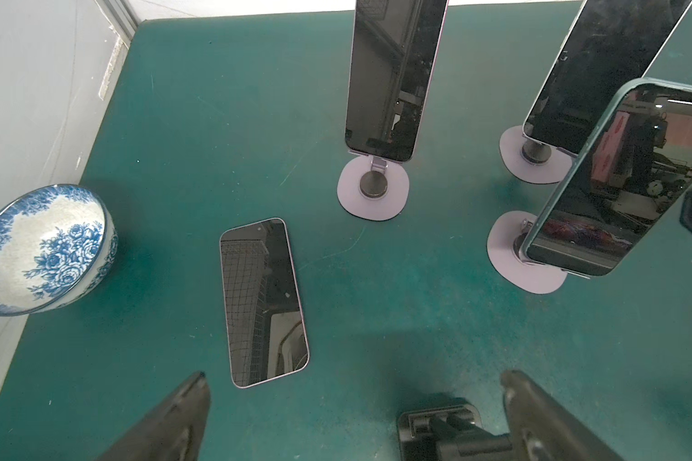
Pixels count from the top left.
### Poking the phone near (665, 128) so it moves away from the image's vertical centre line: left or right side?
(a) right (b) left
b

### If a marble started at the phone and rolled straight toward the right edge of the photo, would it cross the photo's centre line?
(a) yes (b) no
b

